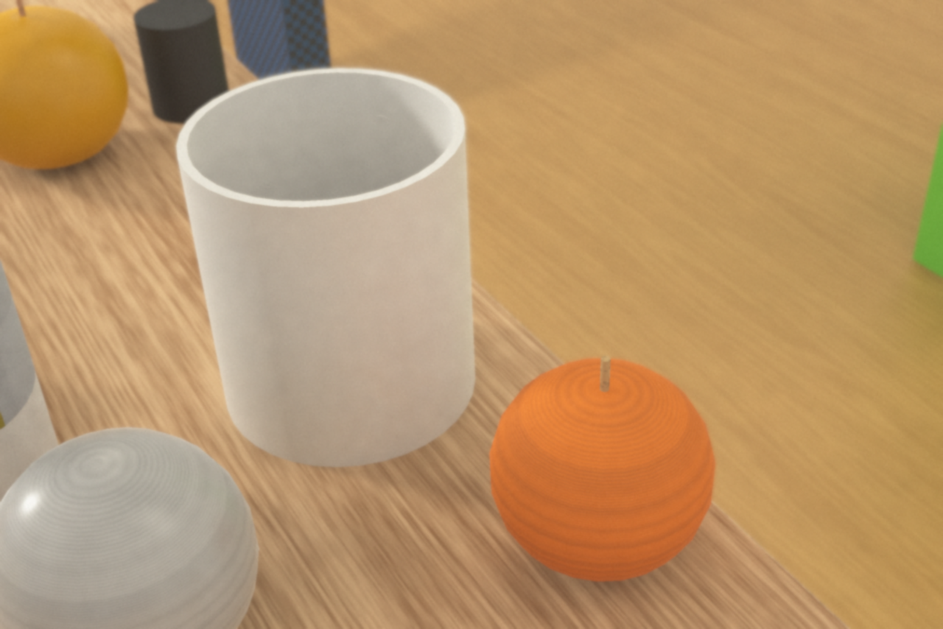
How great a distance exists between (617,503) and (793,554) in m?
0.975

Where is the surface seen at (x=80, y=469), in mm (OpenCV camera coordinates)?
(-92, 36, 291)

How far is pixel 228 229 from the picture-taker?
1.119ft

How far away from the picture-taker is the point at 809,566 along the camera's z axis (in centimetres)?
121.1

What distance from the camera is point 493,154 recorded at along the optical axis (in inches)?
74.18

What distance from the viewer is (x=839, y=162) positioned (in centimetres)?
183.1

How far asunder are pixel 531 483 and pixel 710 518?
7.2 cm

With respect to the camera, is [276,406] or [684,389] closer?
[276,406]

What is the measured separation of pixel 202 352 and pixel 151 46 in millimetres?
183

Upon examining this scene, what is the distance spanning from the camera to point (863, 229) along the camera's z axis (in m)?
1.685

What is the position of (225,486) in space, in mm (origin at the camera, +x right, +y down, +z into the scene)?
(-61, 43, 306)

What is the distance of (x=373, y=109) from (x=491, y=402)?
103mm

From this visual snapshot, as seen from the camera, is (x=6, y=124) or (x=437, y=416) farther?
(x=6, y=124)

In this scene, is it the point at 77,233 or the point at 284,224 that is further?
the point at 77,233

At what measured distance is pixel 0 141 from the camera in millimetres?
509

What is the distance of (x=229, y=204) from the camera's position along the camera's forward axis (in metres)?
0.335

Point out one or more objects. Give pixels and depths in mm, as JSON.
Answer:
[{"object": "mug", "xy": [338, 277], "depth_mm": 342}]

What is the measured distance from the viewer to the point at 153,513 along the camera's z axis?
0.939 ft
